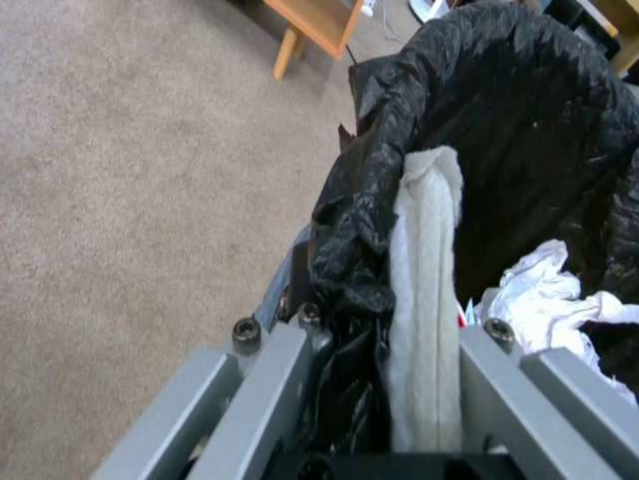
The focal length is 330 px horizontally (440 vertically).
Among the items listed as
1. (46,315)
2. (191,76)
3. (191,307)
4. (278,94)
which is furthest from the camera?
(278,94)

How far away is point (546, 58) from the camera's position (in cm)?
14.5

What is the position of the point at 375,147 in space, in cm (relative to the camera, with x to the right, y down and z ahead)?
(1.9, -2.3, 11.1)

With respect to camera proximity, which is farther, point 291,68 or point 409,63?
point 291,68

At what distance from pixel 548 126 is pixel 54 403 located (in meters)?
0.535

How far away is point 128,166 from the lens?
595 millimetres

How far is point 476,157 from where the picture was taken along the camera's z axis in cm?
18.3

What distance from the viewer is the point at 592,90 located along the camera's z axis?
152 millimetres

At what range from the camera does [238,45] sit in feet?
3.098

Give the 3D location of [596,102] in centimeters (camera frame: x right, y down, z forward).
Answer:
(13.3, -4.8, 15.5)

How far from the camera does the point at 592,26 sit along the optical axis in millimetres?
2545

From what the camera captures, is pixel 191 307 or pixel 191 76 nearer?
pixel 191 307

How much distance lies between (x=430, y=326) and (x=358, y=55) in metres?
1.372

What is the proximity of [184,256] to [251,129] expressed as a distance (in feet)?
1.091

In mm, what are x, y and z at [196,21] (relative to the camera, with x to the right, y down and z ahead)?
(-336, -448, 899)

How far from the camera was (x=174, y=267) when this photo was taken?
0.549 metres

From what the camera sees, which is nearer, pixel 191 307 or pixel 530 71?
pixel 530 71

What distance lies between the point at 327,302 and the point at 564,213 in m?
0.173

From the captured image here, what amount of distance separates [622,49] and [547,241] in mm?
3588

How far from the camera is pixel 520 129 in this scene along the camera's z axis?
172mm

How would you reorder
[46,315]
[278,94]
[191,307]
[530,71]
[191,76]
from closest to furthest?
[530,71] → [46,315] → [191,307] → [191,76] → [278,94]

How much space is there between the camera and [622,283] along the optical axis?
0.600ft

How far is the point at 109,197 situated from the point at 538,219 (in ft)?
1.976
